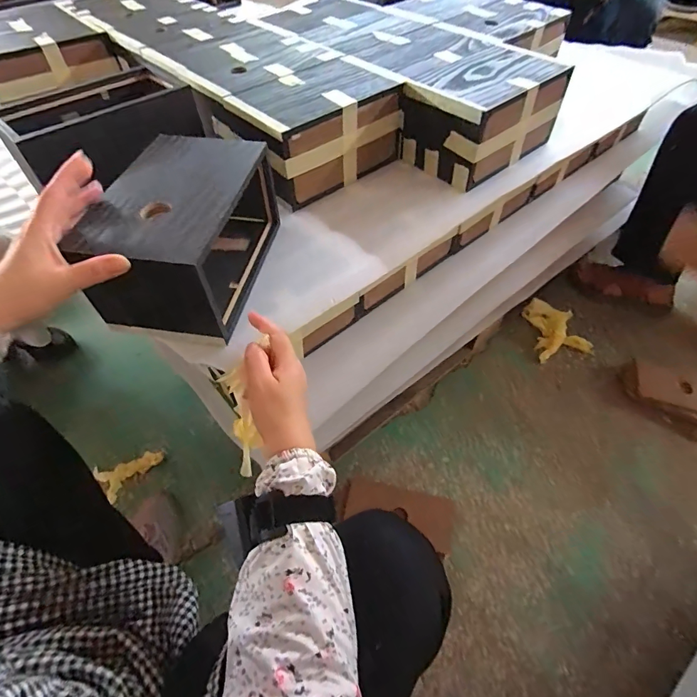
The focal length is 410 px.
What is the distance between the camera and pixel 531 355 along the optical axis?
1.022 metres

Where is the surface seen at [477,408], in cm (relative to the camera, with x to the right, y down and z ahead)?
(29.4, 13.8, 92.9)

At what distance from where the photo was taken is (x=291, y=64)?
626 millimetres

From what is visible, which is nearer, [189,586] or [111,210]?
[111,210]

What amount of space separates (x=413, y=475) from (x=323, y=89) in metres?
0.692

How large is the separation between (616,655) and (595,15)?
179.6cm

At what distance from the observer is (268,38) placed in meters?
0.705

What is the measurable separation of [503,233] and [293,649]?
67.9cm

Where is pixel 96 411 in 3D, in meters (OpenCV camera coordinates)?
(-0.565, 0.141, 0.912)

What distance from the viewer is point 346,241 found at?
52.9 centimetres

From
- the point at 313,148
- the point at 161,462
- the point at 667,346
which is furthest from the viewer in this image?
the point at 667,346

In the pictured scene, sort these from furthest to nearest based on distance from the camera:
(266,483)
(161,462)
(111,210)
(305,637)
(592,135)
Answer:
(161,462)
(592,135)
(111,210)
(266,483)
(305,637)

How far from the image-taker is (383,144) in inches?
24.36

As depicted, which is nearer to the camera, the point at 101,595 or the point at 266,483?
the point at 266,483

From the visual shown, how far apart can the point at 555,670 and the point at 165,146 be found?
941 millimetres

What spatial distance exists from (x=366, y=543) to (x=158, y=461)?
59.3cm

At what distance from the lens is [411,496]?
74.4cm

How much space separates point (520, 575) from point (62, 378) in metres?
1.052

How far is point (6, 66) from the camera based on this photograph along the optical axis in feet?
2.267

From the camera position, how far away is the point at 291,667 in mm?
269

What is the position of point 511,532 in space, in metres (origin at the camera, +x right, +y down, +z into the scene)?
(0.302, 0.342, 0.756)

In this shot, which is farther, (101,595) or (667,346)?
(667,346)

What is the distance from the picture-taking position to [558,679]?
0.643 metres
